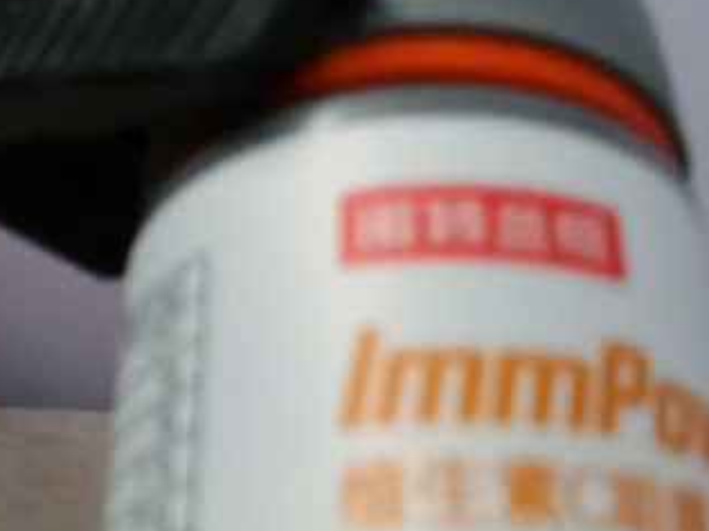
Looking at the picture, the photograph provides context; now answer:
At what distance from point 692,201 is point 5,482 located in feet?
2.122

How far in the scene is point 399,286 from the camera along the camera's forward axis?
7.4cm

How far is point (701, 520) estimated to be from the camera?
73 millimetres

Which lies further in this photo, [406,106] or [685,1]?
[685,1]

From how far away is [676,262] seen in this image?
0.083m

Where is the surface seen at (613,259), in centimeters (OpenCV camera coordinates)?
(1.8, 0.0, 7.8)

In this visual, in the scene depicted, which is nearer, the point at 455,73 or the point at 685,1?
the point at 455,73

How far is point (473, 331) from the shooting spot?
7.2 centimetres

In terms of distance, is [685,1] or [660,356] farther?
[685,1]

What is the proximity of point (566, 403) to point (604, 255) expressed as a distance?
0.012 meters

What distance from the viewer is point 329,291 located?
0.075m

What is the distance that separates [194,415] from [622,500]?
29mm

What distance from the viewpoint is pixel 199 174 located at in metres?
0.087

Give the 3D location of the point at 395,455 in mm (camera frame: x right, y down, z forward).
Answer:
(2, 11, 69)

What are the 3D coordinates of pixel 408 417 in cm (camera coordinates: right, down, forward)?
(0.3, 0.9, 7.0)

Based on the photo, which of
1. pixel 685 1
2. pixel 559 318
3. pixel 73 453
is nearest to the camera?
pixel 559 318

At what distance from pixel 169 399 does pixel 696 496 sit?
0.036 meters

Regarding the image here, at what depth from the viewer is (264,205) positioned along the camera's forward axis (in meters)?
0.080

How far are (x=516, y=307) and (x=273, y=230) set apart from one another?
1.8 cm

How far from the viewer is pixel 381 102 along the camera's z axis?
0.081m

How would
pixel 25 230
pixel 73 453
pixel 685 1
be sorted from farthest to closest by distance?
1. pixel 685 1
2. pixel 73 453
3. pixel 25 230

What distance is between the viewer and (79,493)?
2.257ft
